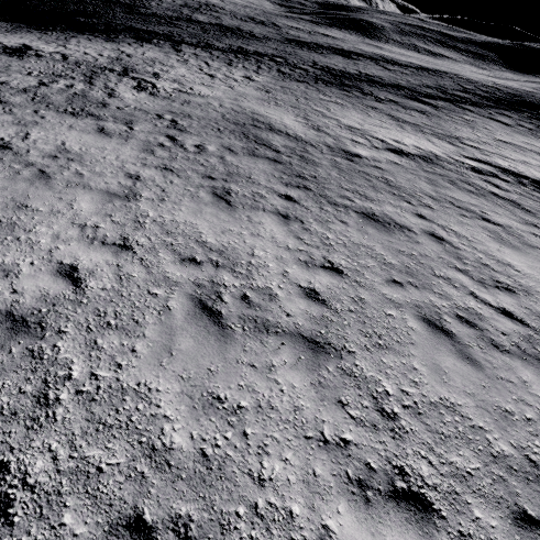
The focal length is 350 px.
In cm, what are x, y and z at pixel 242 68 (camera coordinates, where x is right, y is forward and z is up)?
(-232, 2905, 1739)

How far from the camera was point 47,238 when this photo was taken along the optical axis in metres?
6.54

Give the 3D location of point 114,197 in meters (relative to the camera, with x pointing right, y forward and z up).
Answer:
(-3.57, 8.18, 1.71)

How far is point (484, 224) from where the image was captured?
35.6 ft

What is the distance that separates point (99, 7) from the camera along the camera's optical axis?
48452mm

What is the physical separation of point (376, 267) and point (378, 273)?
0.66 ft

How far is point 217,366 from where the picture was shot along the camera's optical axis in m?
4.92

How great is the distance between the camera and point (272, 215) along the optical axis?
8782mm

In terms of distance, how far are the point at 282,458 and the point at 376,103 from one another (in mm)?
26802

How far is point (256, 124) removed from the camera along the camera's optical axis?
15747 millimetres

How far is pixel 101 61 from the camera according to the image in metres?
23.5

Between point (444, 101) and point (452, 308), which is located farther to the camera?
point (444, 101)

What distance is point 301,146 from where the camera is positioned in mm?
14117

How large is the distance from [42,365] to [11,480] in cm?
130

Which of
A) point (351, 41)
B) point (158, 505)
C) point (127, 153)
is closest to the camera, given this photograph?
point (158, 505)

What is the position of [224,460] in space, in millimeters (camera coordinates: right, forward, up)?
(-472, 3995, -2024)

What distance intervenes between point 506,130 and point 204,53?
27.5 metres

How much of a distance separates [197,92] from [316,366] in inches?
741

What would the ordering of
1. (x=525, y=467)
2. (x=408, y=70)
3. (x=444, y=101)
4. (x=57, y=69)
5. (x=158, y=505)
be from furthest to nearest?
(x=408, y=70), (x=444, y=101), (x=57, y=69), (x=525, y=467), (x=158, y=505)

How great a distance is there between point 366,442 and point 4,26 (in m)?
51.6

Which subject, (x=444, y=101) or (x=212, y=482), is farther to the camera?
(x=444, y=101)

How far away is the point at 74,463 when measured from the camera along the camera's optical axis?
12.3ft

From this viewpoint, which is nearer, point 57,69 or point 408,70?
point 57,69
